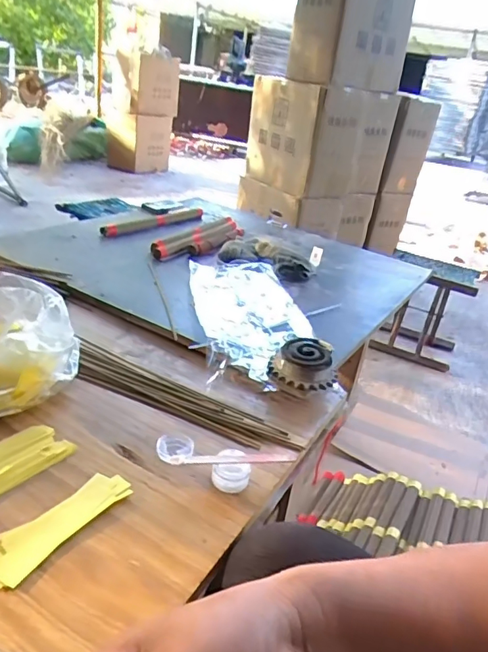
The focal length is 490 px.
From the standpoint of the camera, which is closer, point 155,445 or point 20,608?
point 20,608

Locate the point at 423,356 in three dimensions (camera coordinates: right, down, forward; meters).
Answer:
(0.602, 0.102, 1.652)

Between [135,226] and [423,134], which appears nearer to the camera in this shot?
[135,226]

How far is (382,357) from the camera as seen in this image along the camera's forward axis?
162.5 centimetres

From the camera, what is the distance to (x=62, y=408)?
542 mm

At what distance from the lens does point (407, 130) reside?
2119mm

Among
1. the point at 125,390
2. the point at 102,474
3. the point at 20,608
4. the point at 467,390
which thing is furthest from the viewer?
the point at 467,390

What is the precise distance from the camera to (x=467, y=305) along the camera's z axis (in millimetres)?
2071

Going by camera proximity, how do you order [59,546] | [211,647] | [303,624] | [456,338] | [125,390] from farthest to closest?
[456,338] → [125,390] → [59,546] → [303,624] → [211,647]

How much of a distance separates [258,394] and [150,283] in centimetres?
32.0

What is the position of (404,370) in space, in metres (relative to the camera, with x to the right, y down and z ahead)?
(0.509, 0.141, 1.571)

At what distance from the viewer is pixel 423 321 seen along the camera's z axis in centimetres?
172.6

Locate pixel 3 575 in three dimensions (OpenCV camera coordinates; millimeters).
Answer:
(-176, 183, 362)

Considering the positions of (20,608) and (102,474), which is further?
(102,474)

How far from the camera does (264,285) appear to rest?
84.6 centimetres

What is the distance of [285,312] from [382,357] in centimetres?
94.6

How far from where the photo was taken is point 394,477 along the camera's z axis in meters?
0.96

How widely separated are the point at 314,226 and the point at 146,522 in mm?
1719

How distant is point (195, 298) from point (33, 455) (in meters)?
0.35

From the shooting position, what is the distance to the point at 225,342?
0.65 meters

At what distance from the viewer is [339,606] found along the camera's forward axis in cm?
23.8

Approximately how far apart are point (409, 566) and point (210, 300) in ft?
1.73

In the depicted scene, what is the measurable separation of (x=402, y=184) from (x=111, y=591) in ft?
7.20
